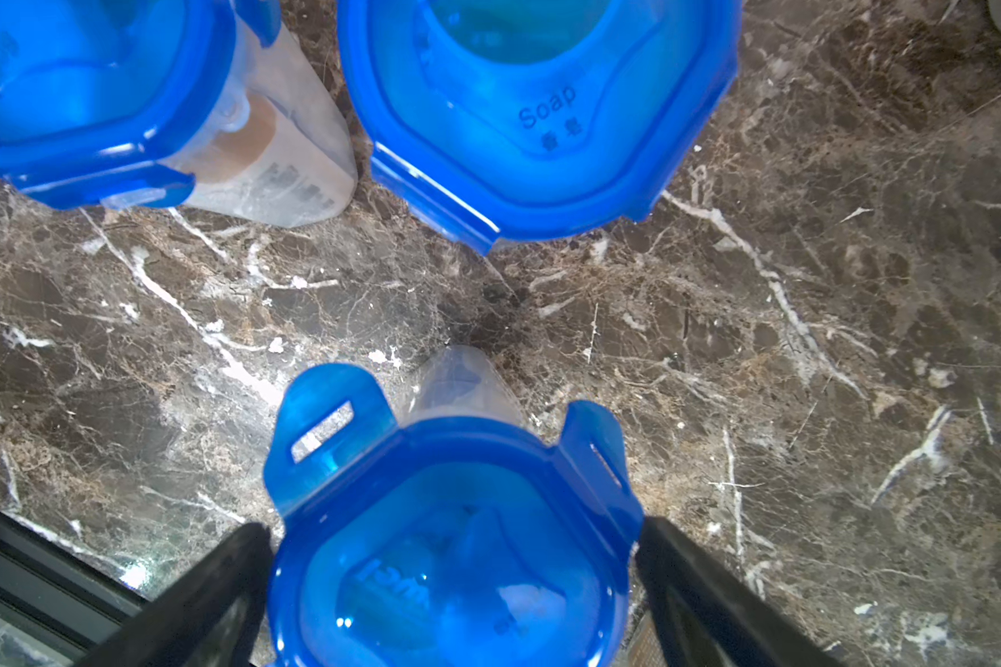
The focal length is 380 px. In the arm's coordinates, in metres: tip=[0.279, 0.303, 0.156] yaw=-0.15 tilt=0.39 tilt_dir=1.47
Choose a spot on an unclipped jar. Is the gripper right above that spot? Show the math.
Unclipped jar: at (453, 588)
Spot straight below the gripper: (456, 541)
Error right in the picture ≈ 0.000 m
Error up in the picture ≈ -0.004 m
Picture right, in the arm's axes = (cos(yaw), sin(yaw)) = (cos(-0.15), sin(-0.15)) = (0.989, -0.149)
Picture up, in the arm's axes = (-sin(yaw), cos(yaw)) = (0.149, 0.989)
Move = error right × picture right + error up × picture up = 0.000 × (0.989, -0.149) + (-0.004) × (0.149, 0.989) = (-0.001, -0.004) m
New position = tip + move = (0.279, 0.303) + (-0.001, -0.004) = (0.278, 0.299) m
Length of the move = √((-0.001)² + (-0.004)²) = 0.004 m
Lined up (within 0.02 m)? 0.004 < 0.02, so yes
